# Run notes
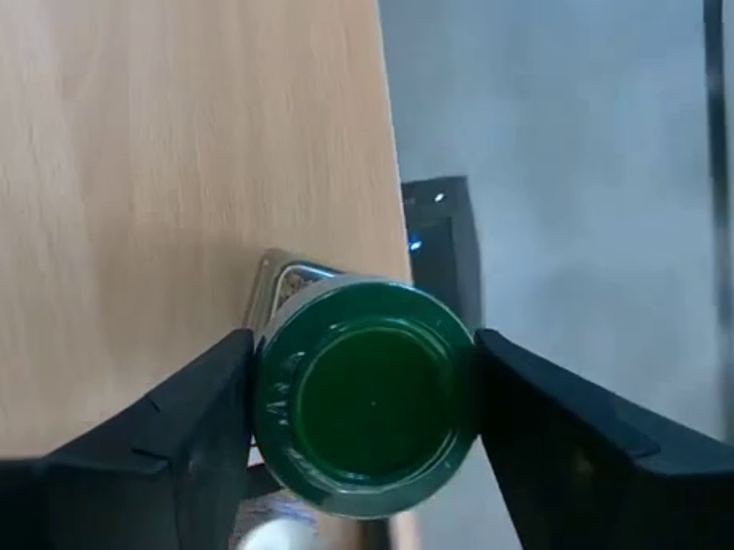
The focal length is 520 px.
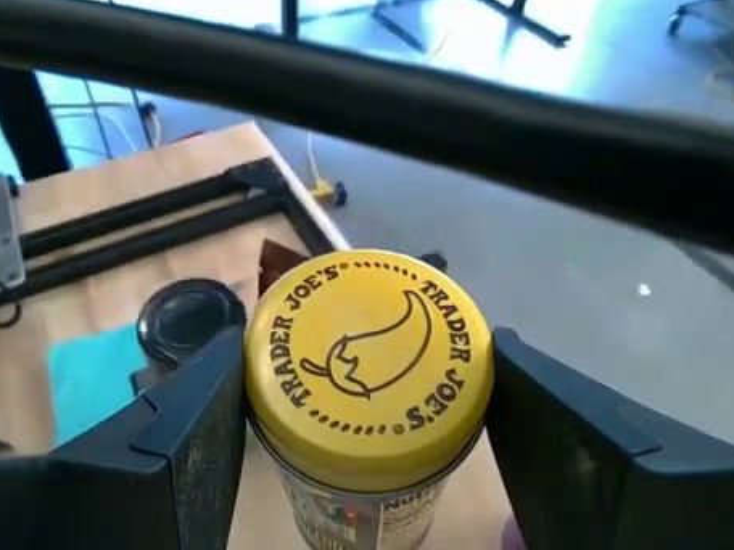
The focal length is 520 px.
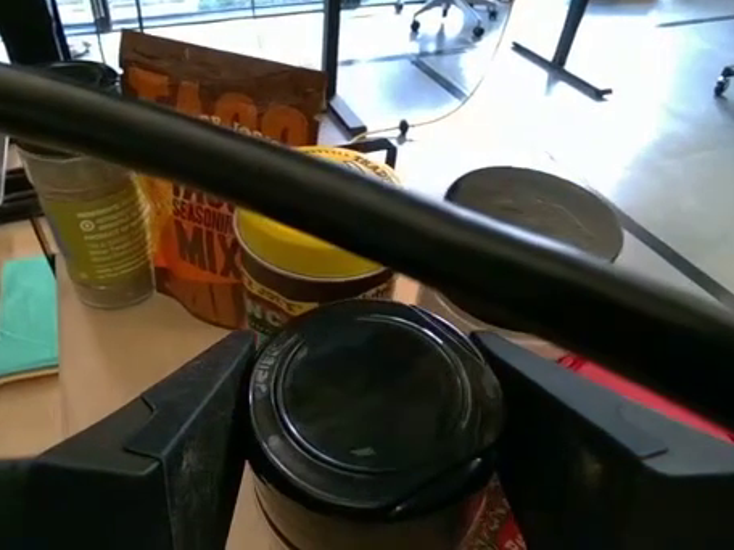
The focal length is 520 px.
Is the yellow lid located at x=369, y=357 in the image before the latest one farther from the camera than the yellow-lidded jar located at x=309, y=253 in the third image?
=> No
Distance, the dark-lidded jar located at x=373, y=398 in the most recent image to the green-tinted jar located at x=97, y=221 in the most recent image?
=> 16.4 cm
